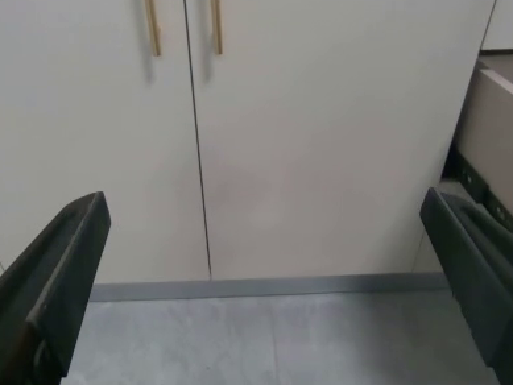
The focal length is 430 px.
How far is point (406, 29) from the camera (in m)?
0.584
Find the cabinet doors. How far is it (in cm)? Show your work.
Location: (210, 112)
Endpoints: (198, 129), (452, 129)
Apparent span = 452 - 198 = 254 px
True span ≈ 40.9 cm
Depth = focal length × true span / apparent span = 430 × 40.9 / 254 = 69.2 cm
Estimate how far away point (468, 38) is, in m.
0.596
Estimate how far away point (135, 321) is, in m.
0.940
